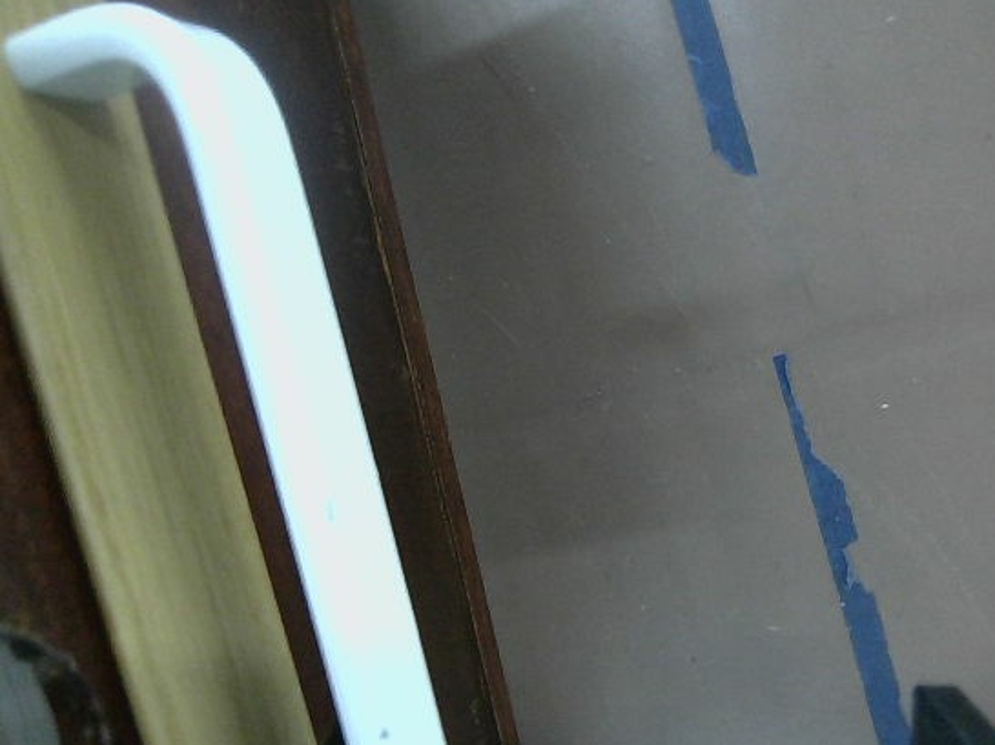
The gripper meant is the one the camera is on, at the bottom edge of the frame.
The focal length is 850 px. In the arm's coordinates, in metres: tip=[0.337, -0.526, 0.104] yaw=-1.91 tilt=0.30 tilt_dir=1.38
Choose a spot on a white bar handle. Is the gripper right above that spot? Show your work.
White bar handle: at (92, 51)
Going straight down, the gripper lands at: (730, 545)
Offset right in the picture ≈ -0.072 m
Offset up in the picture ≈ 0.116 m
Picture right, in the arm's axes = (cos(yaw), sin(yaw)) = (cos(-1.91), sin(-1.91)) = (-0.333, -0.943)
Picture up, in the arm's axes = (-sin(yaw), cos(yaw)) = (0.943, -0.333)
Move = offset right × picture right + offset up × picture up = -0.072 × (-0.333, -0.943) + 0.116 × (0.943, -0.333) = (0.133, 0.029) m
Goal = tip + move = (0.337, -0.526) + (0.133, 0.029) = (0.470, -0.497) m
Length of the move = √(0.133² + 0.029²) = 0.136 m
Lined up (within 0.02 m)? 0.136 ≥ 0.02, so no
